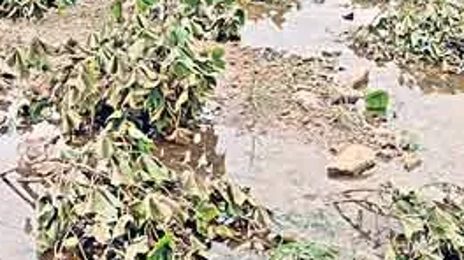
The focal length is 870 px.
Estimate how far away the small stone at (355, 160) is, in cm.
512.5
